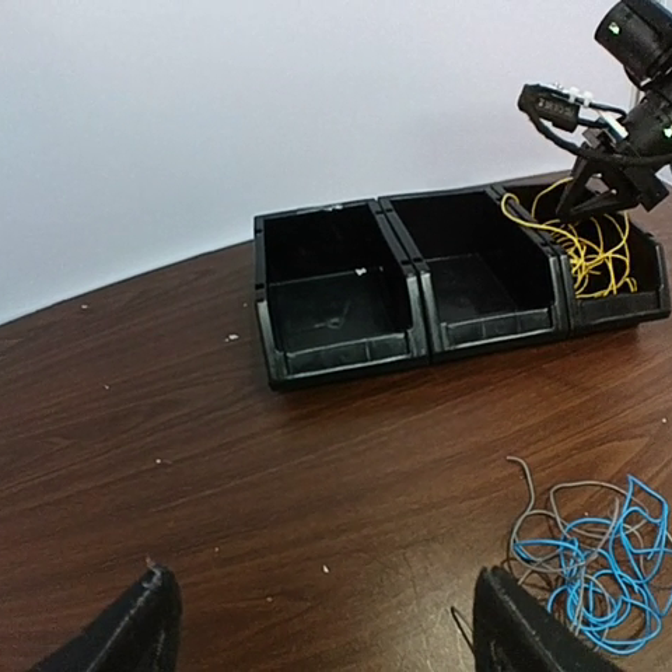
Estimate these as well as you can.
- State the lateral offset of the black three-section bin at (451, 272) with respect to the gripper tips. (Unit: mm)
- right 129 mm
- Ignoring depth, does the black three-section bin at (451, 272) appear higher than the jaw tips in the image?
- yes
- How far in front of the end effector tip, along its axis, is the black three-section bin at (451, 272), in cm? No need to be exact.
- around 40 cm
